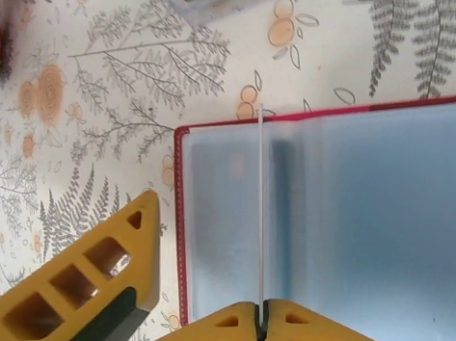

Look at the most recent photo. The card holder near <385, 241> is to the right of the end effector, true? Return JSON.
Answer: {"value": true}
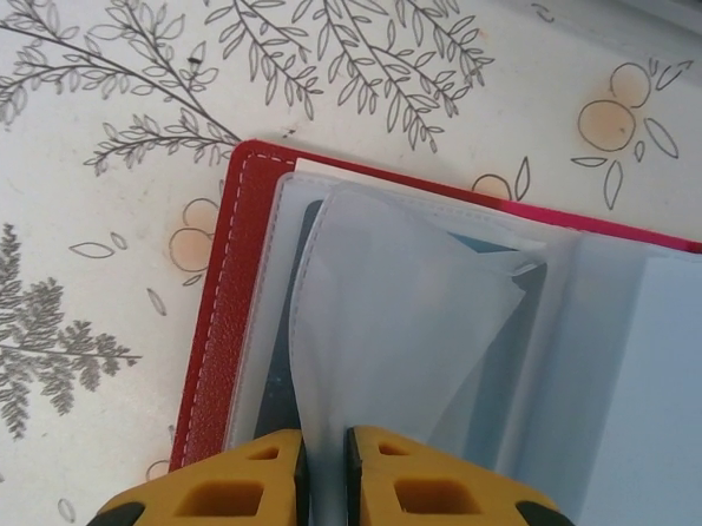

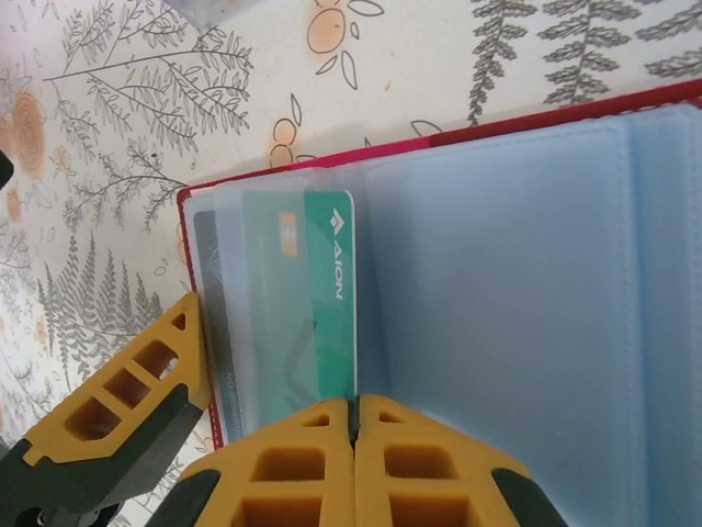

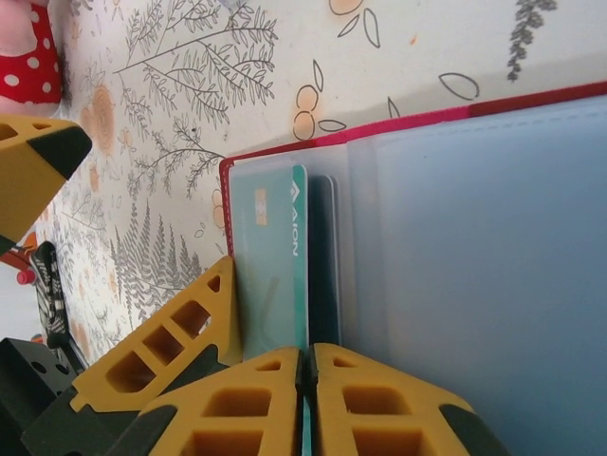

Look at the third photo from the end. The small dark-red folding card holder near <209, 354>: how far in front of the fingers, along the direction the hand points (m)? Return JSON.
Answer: {"value_m": 0.017}
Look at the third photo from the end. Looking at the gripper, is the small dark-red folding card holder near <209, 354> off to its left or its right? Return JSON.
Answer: {"value": "left"}
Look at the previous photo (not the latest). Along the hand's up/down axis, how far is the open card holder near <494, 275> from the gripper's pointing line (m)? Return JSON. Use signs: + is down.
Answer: {"down_m": -0.029}
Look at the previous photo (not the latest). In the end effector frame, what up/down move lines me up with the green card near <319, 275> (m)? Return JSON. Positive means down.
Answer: {"down_m": -0.025}
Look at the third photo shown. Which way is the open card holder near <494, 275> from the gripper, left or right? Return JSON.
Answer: {"value": "right"}
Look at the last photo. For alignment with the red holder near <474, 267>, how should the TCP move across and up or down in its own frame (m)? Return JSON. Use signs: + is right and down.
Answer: {"right_m": 0.034, "down_m": -0.032}
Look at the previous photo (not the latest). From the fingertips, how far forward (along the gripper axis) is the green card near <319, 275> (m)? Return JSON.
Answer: {"value_m": 0.020}
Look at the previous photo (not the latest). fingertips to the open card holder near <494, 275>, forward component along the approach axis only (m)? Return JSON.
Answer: {"value_m": 0.011}
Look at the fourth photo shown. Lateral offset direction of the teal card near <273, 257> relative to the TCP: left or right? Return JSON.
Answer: {"value": "left"}
